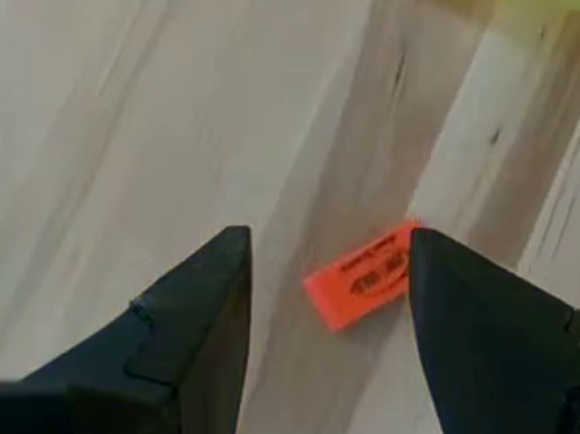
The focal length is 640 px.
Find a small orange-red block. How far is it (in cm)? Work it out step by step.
Location: (360, 273)
Opposite edges: (357, 247), (387, 302)
Apparent size = sqrt((387 - 357)**2 + (302 - 247)**2) = 63 px
True size ~ 2.2 cm
Distance from the camera = focal length * true size / apparent size = 640 * 2.2 / 63 = 22.3 cm
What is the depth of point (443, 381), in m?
0.09
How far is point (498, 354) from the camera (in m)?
0.07
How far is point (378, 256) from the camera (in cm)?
22.3
